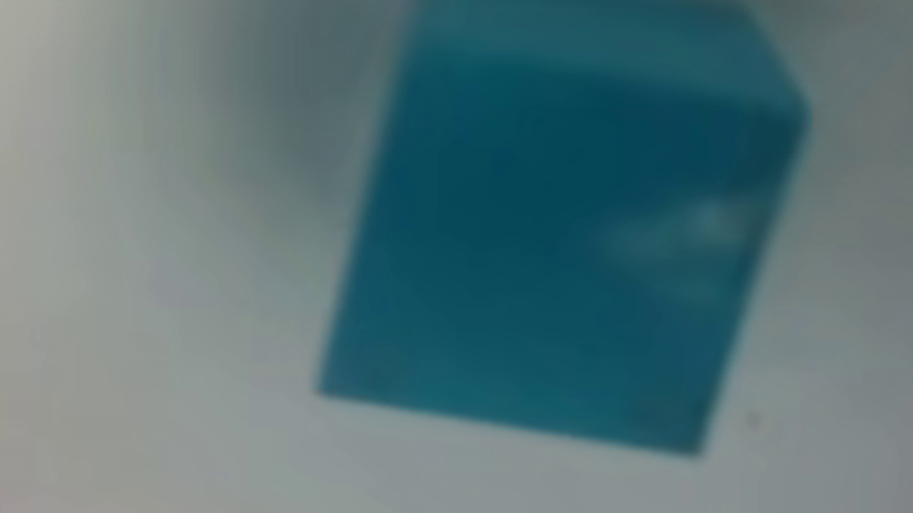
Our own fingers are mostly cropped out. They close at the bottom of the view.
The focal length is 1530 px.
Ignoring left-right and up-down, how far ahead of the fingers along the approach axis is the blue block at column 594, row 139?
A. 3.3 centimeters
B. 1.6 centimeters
A
